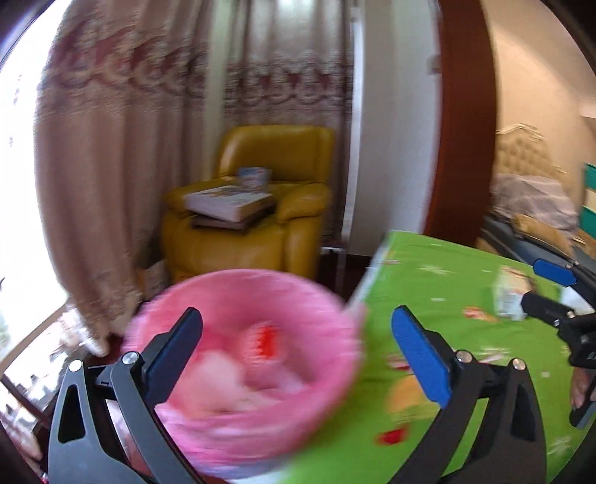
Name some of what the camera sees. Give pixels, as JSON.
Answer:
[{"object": "small blurred carton", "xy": [509, 298]}]

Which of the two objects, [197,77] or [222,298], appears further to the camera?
[197,77]

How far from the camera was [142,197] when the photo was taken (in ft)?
3.440

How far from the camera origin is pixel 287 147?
4.839 feet

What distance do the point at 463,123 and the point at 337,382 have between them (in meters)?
0.893

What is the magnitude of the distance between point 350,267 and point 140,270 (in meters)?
1.545

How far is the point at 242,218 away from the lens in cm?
102.2

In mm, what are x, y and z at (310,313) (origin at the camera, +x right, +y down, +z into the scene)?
(17, 94, 303)

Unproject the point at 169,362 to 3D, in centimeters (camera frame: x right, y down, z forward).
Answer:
(-5.1, 4.7, 7.2)

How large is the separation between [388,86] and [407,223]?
1.008 metres

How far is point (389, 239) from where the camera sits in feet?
1.790

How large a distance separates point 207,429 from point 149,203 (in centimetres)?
132.3

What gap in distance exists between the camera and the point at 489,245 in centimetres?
125.7

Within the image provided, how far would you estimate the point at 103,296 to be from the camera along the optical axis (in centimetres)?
74.9

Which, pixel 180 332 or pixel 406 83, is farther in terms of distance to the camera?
pixel 406 83

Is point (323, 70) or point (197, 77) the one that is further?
point (323, 70)

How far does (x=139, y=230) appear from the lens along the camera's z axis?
1063 millimetres

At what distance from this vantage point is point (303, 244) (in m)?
1.014
